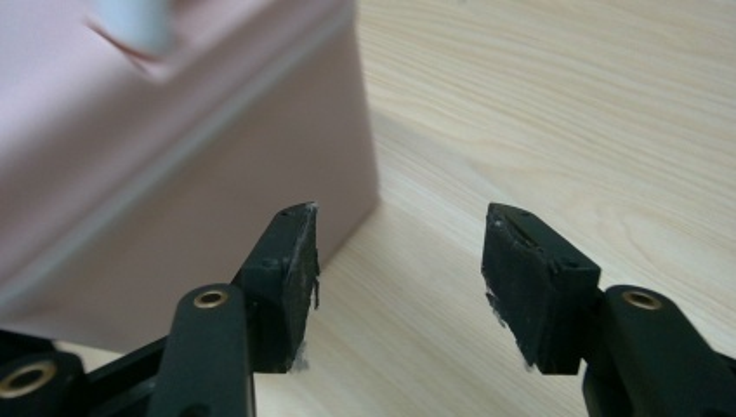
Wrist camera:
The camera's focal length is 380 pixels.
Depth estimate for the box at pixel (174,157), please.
0.116 metres
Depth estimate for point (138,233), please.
0.120 metres
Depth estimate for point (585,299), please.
0.070 metres
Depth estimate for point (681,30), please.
0.280 metres
